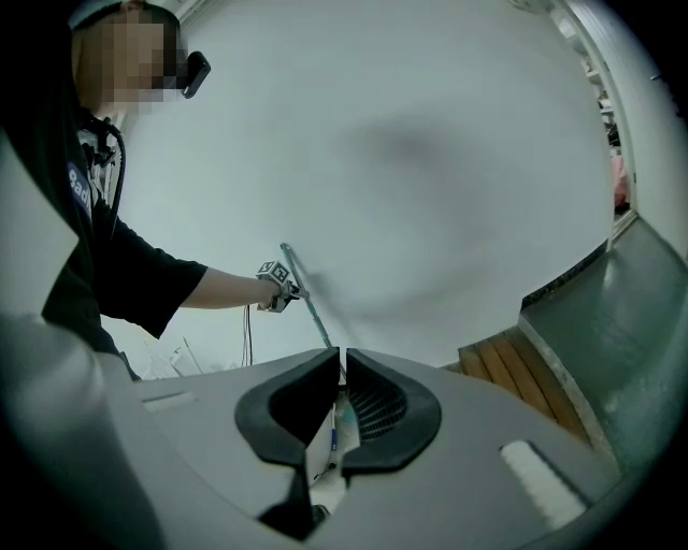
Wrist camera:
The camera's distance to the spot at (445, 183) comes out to 42 cm.
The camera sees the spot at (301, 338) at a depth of 79 cm.
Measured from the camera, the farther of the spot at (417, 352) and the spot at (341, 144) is the spot at (417, 352).
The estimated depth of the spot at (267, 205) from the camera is 54 cm.
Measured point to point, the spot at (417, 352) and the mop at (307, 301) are 58 cm apart.
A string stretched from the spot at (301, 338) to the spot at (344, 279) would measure 43 cm.
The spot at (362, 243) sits 54 cm from the camera.
